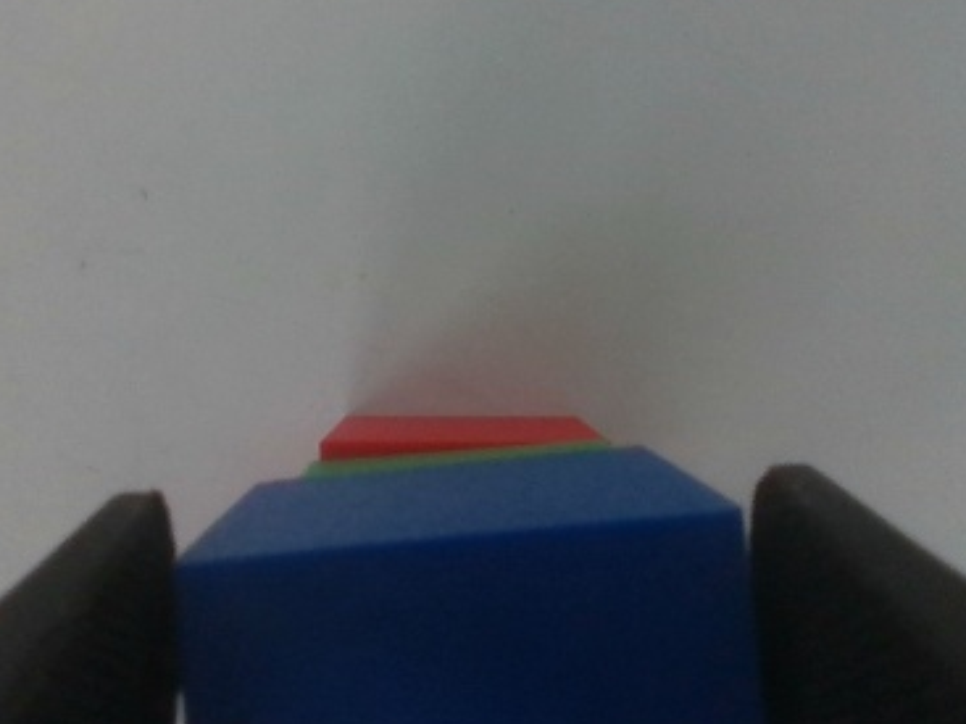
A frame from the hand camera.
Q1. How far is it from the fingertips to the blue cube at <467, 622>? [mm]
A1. 11 mm from the fingertips.

